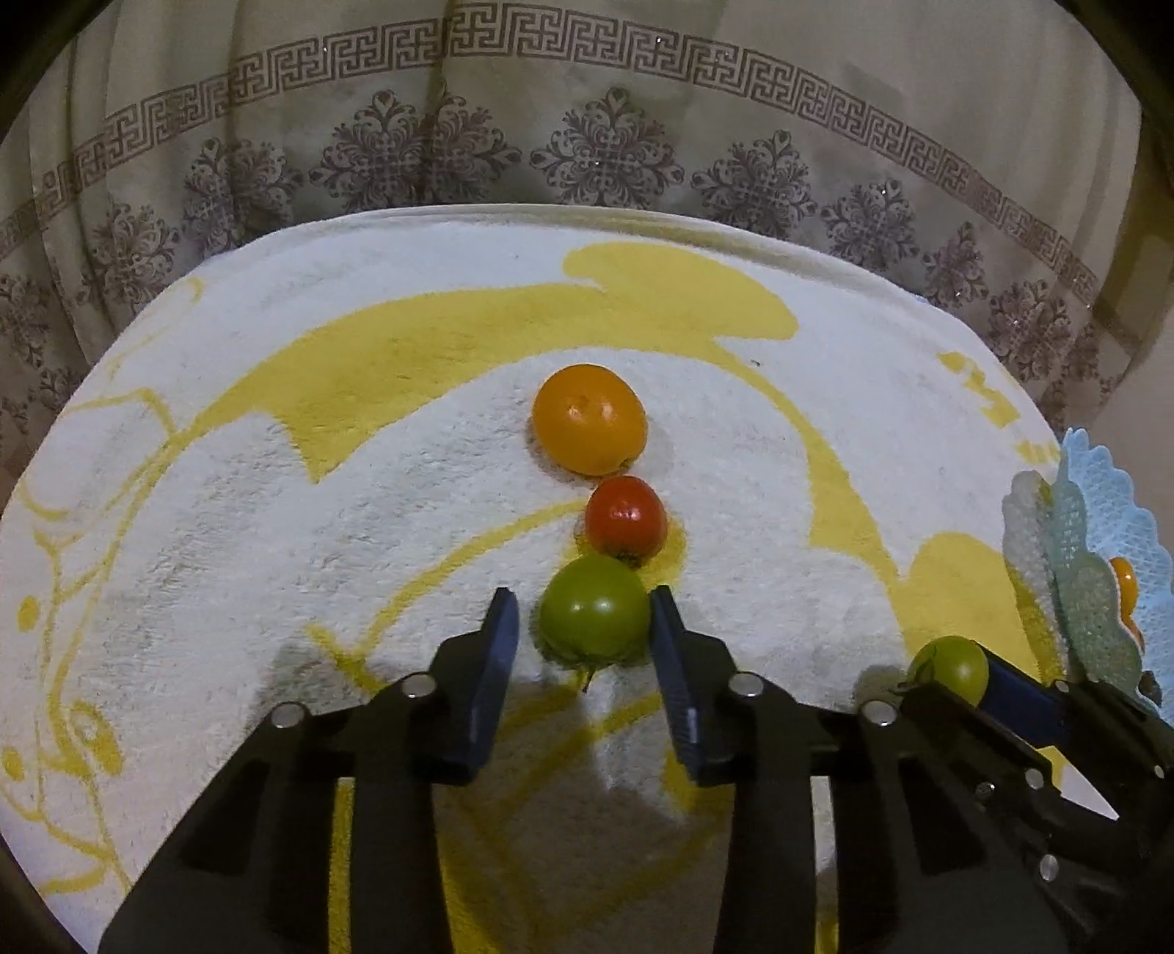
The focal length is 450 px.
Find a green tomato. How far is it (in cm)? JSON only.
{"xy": [595, 613], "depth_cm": 10.8}
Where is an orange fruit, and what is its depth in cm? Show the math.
Pixel: (589, 418)
Edges: (548, 379), (629, 465)
Size in the image = sqrt((629 - 548)**2 + (465 - 379)**2) = 118 px
True size ~ 4.1 cm
Depth = focal length * true size / size in the image = 450 * 4.1 / 118 = 15.6 cm
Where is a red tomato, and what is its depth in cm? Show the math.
Pixel: (626, 523)
Edges: (587, 502), (667, 533)
Size in the image = sqrt((667 - 587)**2 + (533 - 502)**2) = 86 px
True size ~ 2.6 cm
Depth = focal length * true size / size in the image = 450 * 2.6 / 86 = 13.6 cm
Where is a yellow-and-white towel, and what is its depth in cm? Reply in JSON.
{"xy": [221, 440], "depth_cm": 13.9}
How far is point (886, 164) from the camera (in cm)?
30.1
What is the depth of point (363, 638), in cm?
11.1
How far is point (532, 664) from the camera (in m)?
0.12
